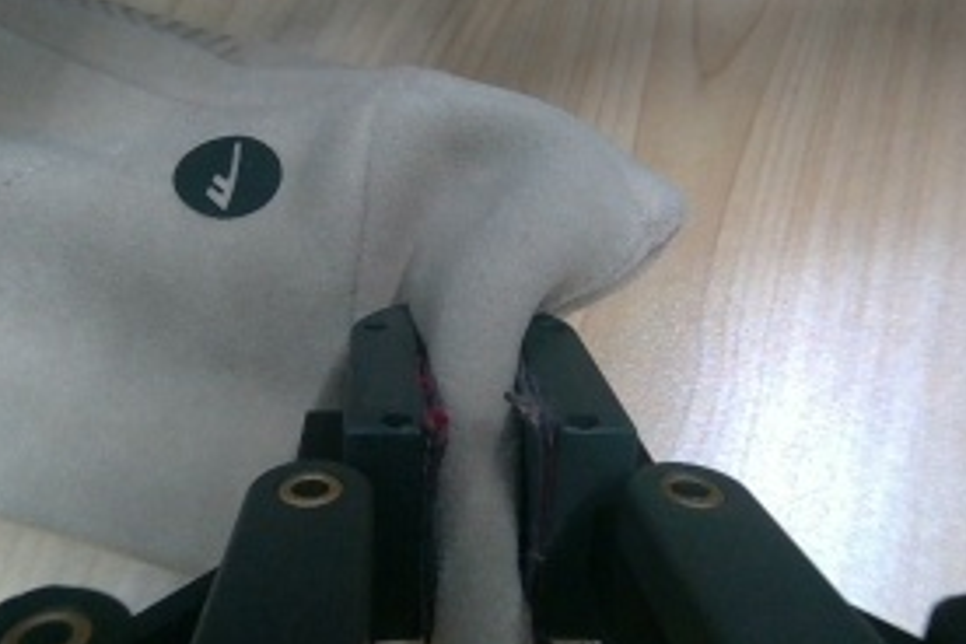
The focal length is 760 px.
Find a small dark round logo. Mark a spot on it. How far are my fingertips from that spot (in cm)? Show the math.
Where the fingertips would meet: pixel (449, 397), depth ≈ 11.4 cm
Small dark round logo: pixel (229, 173), depth ≈ 13.8 cm
Ahead = object depth - fingertip depth = 13.8 - 11.4 = 2.4 cm
Right of the fingertips ≈ -3.8 cm
Down from the fingertips ≈ -3.9 cm
Total distance = √(ahead² + right² + down²) = √(2.4² + (-3.8)² + (-3.9)²) = 6.0 cm
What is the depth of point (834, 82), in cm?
16.0
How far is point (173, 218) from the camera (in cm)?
13.2
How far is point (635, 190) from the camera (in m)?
0.123
